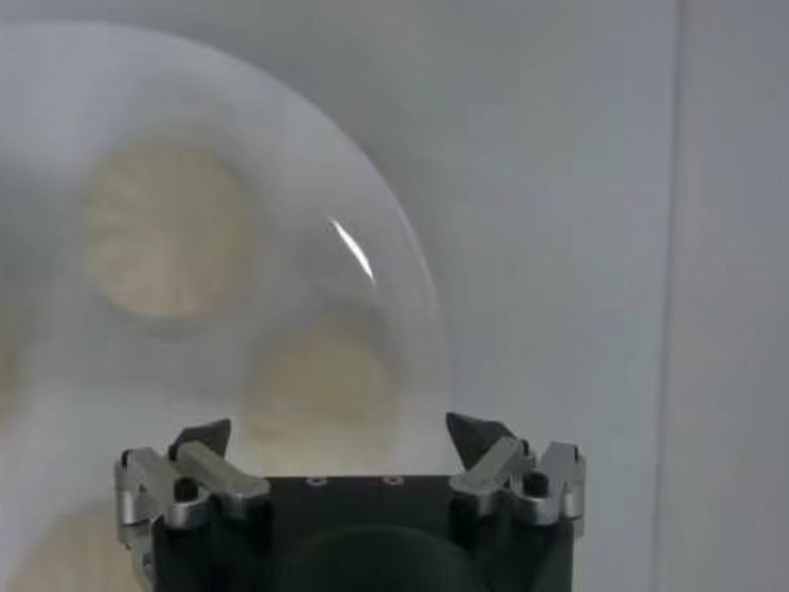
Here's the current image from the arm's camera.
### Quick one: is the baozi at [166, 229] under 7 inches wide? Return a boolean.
True

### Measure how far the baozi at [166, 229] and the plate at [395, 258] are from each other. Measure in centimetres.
11.5

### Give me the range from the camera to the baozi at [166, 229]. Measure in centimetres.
25.2

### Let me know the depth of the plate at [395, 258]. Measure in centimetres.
27.6

